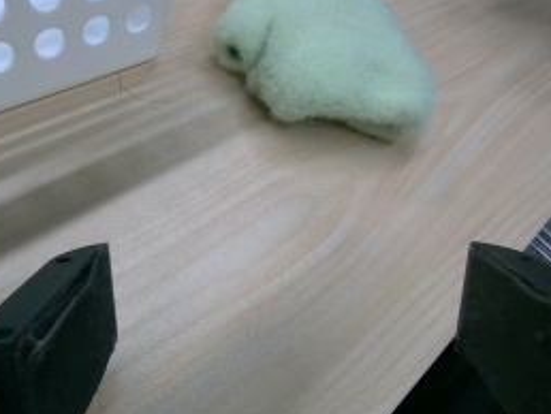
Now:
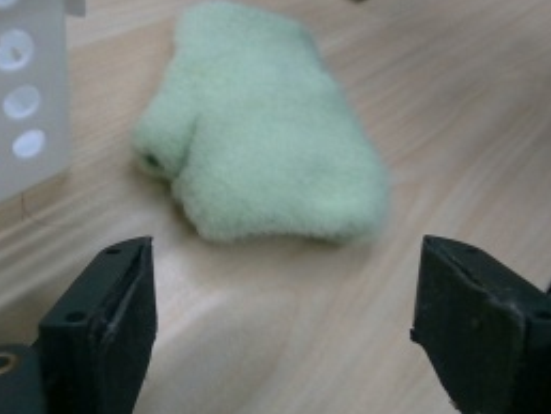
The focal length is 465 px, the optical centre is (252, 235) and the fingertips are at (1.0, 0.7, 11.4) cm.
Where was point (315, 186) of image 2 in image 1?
[373, 81]
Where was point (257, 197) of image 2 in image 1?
[328, 80]
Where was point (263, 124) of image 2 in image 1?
[330, 27]
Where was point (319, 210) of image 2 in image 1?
[378, 98]
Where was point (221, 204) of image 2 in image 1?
[297, 84]
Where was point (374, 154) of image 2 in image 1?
[422, 64]
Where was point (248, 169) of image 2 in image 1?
[320, 59]
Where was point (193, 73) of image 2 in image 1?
out of view
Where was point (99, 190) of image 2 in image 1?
[183, 78]
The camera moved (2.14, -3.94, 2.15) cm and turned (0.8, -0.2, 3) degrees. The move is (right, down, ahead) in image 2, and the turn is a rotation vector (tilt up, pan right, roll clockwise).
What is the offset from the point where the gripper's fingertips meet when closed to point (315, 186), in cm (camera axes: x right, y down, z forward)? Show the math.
Same point in image 1: (373, 81)
Lens distortion: small
Without the rotation = (373, 81) rotated by (-0.8, 0.2, -3) degrees = (366, 82)
Parallax in y = 82 - 186 = -104 px
Pixels from centre = 82 - 235 = -153 px
Depth = (focal length * move down - pixels from centre * move ahead) / parallax = (465 * (-3.94) - (-153) * 2.15) / (-104) = (-1832.1 - (-328.95)) / (-104) = -1503.15 / (-104) = 14.5 cm
Right of the camera = (x - centre x) * depth / focal length = (315 - 252) * 14.5 / 465 = 2.0 cm
Down from the camera = (y - centre y) * depth / focal length = (186 - 235) * 14.5 / 465 = -1.5 cm
From the fingertips = (right, down, depth) - fingertips = (2.0, -1.5, 14.5) - (1.0, 0.7, 11.4) = (1.0, -2.2, 3.1) cm
Between the fingers? no
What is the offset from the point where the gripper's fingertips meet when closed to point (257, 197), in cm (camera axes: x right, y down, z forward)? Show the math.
Same point in image 1: (328, 80)
Lens distortion: small
Without the rotation = (328, 80) rotated by (-0.8, 0.2, -3) degrees = (321, 83)
Parallax in y = 83 - 197 = -114 px
Pixels from centre = 83 - 235 = -152 px
Depth = (focal length * move down - pixels from centre * move ahead) / parallax = (465 * (-3.94) - (-152) * 2.15) / (-114) = (-1832.1 - (-326.8)) / (-114) = -1505.3 / (-114) = 13.2 cm
Right of the camera = (x - centre x) * depth / focal length = (257 - 252) * 13.2 / 465 = 0.1 cm
Down from the camera = (y - centre y) * depth / focal length = (197 - 235) * 13.2 / 465 = -1.1 cm
From the fingertips = (right, down, depth) - fingertips = (0.1, -1.1, 13.2) - (1.0, 0.7, 11.4) = (-0.9, -1.8, 1.8) cm
Between the fingers? no
